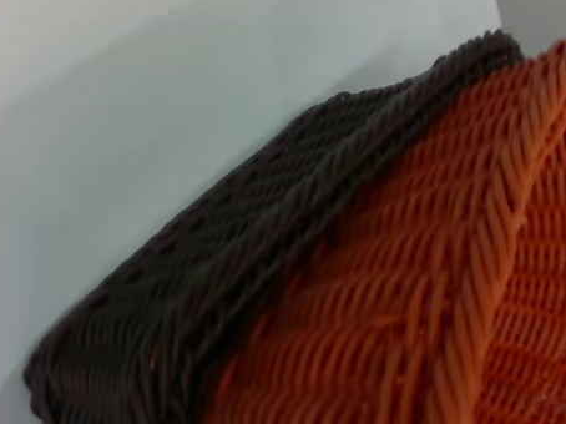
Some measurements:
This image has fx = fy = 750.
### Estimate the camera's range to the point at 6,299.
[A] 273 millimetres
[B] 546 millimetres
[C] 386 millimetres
A

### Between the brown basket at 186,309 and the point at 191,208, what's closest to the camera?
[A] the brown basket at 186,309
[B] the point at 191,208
A

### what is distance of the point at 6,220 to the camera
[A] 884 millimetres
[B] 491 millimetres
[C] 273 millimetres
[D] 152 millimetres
C

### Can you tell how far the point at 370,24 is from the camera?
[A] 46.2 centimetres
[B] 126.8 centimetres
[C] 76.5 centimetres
A

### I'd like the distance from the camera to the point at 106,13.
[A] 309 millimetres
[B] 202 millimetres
A

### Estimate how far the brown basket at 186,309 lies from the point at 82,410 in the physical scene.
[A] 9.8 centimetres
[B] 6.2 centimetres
B

